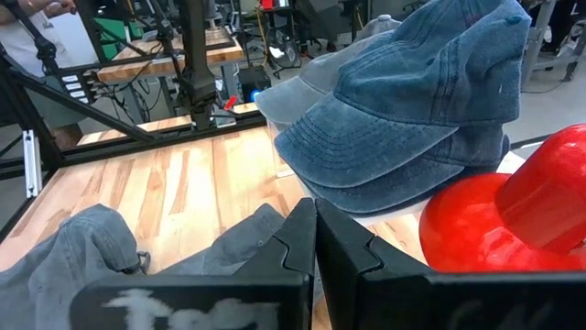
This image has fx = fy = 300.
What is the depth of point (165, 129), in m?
0.812
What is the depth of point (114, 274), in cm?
37.3
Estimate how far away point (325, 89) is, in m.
0.312
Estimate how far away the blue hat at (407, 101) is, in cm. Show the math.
True size ~ 20.0 cm
Endpoints: (297, 173), (529, 23)
Apparent size = sqrt((529 - 297)**2 + (173 - 23)**2) = 276 px
Depth = focal length * true size / apparent size = 300 * 20.0 / 276 = 21.7 cm
